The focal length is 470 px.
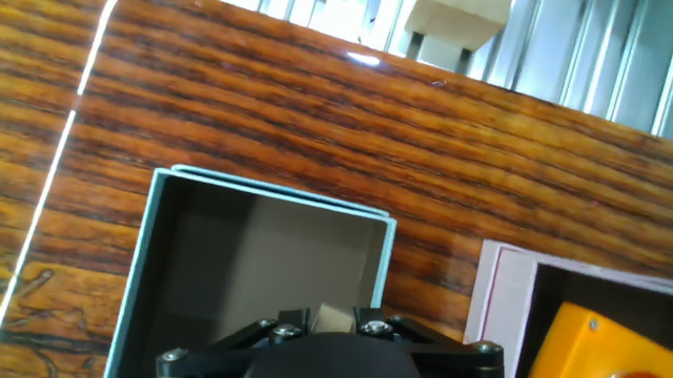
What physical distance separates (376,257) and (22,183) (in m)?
0.264

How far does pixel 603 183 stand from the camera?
37.2 cm

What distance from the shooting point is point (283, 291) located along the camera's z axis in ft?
1.154

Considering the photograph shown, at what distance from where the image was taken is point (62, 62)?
0.354 metres

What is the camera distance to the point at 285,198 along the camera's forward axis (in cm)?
29.4

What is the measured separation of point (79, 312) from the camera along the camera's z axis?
34.9cm

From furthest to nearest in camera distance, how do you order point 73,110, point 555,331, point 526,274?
point 73,110
point 555,331
point 526,274

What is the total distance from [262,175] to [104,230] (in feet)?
0.400

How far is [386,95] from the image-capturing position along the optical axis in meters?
0.367

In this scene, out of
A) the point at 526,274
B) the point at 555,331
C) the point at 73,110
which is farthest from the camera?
the point at 73,110

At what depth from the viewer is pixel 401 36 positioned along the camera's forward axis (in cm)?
37.1

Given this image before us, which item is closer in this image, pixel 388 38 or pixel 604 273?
pixel 604 273

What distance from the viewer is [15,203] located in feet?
1.145

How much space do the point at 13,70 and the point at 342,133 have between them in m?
0.248

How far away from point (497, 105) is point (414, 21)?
0.092 meters

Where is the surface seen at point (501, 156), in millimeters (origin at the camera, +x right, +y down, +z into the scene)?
(125, -22, 369)

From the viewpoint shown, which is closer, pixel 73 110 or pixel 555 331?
pixel 555 331

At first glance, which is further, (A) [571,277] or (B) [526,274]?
(A) [571,277]

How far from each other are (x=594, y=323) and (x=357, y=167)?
0.189 meters

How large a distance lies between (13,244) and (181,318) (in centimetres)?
13.5

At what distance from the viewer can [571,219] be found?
1.214 feet

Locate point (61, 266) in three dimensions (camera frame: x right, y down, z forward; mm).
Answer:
(-204, 60, 349)

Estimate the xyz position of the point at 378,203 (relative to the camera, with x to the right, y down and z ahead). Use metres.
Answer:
(0.029, 0.014, 0.364)
